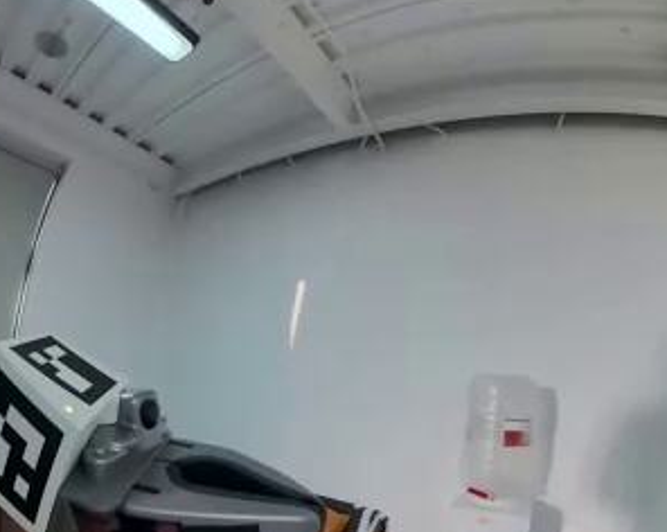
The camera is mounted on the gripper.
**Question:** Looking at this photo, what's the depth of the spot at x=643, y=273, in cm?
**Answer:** 109.9 centimeters or so.

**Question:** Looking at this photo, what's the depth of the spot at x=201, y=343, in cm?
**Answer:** 265.0 centimeters or so.

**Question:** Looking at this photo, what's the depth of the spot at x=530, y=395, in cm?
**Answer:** 101.5 centimeters or so.

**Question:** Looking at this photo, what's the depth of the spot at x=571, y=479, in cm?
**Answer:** 94.6 centimeters or so.

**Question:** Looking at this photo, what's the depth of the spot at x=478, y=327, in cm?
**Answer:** 145.3 centimeters or so.

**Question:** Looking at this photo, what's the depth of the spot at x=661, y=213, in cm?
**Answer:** 115.0 centimeters or so.

